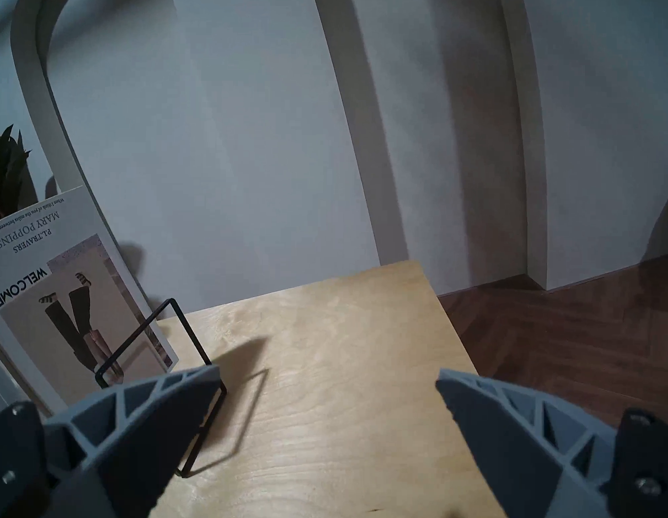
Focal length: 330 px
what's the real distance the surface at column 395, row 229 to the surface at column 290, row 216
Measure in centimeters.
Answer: I'd say 54.6 cm.
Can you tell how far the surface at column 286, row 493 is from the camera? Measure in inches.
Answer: I'd estimate 9.7 in.
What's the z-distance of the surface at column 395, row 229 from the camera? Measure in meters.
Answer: It's roughly 1.630 m from the lens.
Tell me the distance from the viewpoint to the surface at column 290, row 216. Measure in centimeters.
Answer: The surface at column 290, row 216 sits about 139.2 cm away.
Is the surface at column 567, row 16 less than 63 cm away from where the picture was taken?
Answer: No
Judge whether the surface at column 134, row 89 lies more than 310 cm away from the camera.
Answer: No
